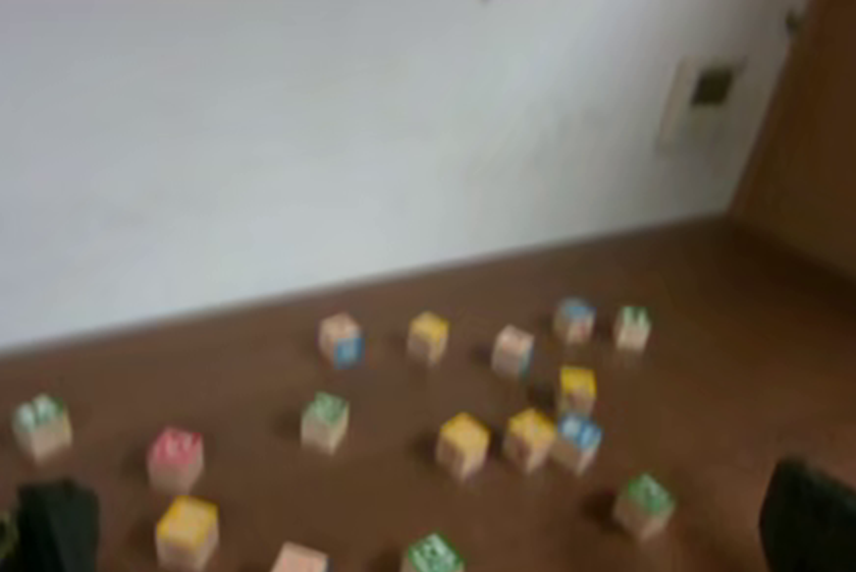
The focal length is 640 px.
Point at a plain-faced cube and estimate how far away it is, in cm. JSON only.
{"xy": [646, 502], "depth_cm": 48.9}
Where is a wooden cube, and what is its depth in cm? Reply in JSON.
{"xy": [301, 567], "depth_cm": 41.3}
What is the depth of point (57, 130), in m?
0.53
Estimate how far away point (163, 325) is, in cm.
66.1
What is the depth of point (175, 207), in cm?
61.3
